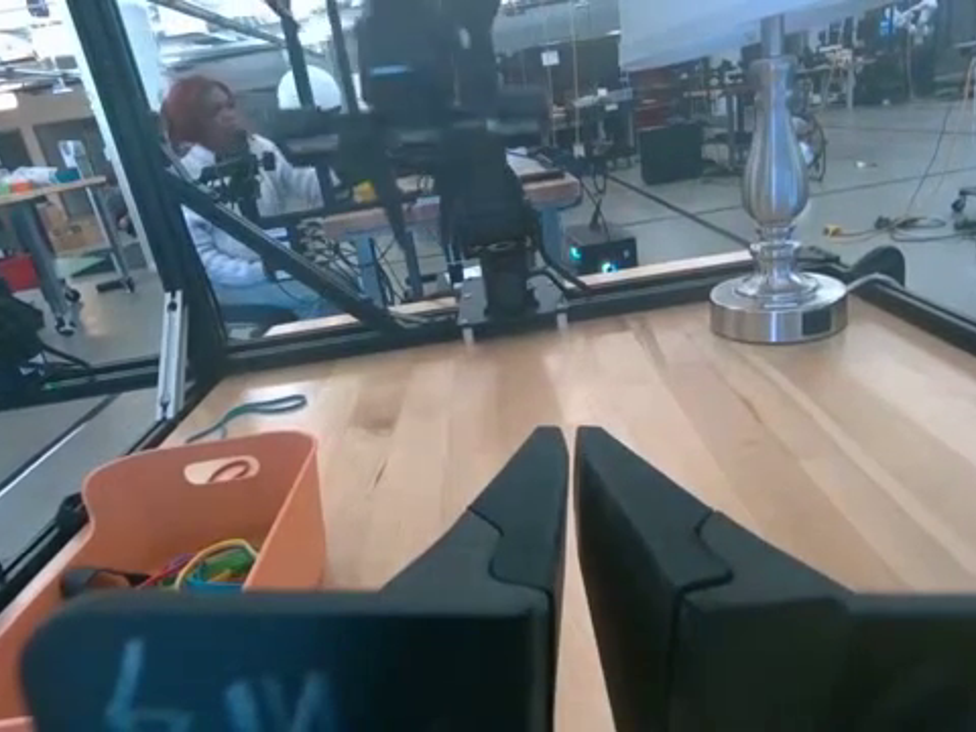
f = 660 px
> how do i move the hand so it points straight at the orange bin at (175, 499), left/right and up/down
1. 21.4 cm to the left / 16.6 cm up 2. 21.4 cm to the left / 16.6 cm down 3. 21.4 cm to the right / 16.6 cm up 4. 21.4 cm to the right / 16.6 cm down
2
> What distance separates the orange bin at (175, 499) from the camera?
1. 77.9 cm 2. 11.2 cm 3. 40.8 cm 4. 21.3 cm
3
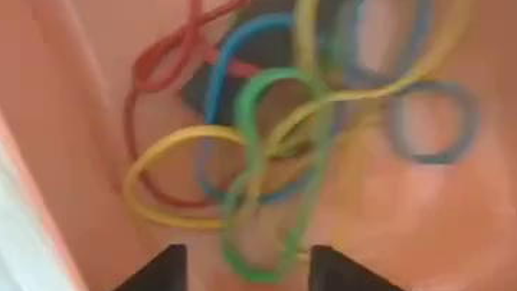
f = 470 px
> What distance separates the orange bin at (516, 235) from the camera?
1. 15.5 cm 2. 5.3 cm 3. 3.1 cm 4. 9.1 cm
1
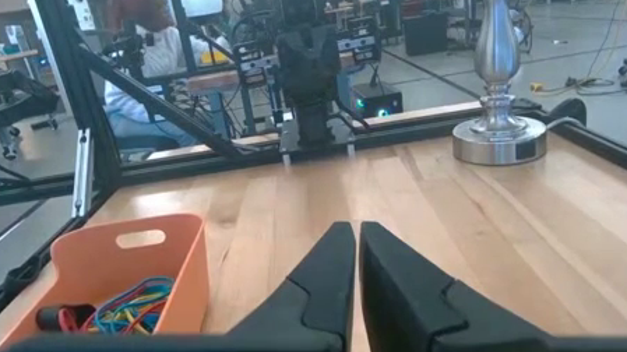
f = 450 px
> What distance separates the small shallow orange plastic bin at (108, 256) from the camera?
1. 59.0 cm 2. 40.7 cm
2
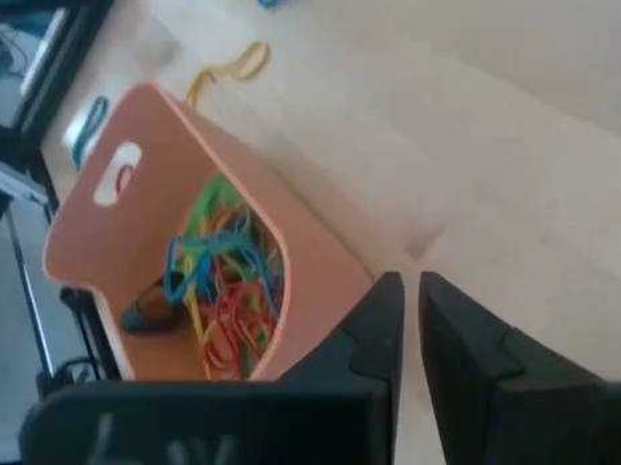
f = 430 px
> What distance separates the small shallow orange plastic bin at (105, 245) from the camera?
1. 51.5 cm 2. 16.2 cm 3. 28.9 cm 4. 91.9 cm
3
